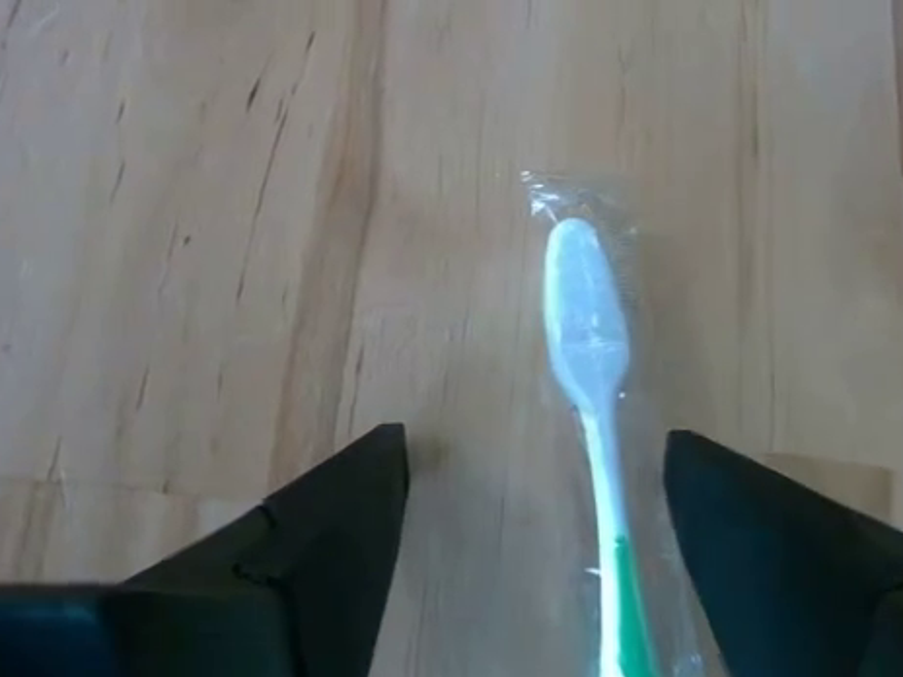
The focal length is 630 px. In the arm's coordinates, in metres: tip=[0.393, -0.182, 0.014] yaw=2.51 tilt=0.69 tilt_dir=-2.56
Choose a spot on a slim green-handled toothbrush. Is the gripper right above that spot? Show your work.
Slim green-handled toothbrush: pixel (594, 417)
Where the gripper would land: (534, 464)
Gap right in the picture ~ 0.010 m
Gap up in the picture ~ 0.008 m
Picture right, in the arm's axes = (cos(yaw), sin(yaw)) = (cos(2.51), sin(2.51)) = (-0.807, 0.590)
Picture up, in the arm's axes = (-sin(yaw), cos(yaw)) = (-0.590, -0.807)
Move = gap right * picture right + gap up * picture up = 0.010 * (-0.807, 0.590) + 0.008 * (-0.590, -0.807) = (-0.013, -0.001) m
Target = tip + move = (0.393, -0.182) + (-0.013, -0.001) = (0.380, -0.183) m
Distance to move = sqrt((-0.013)**2 + (-0.001)**2) = 0.013 m
Lined up (within 0.02 m)? 0.013 < 0.02, so yes
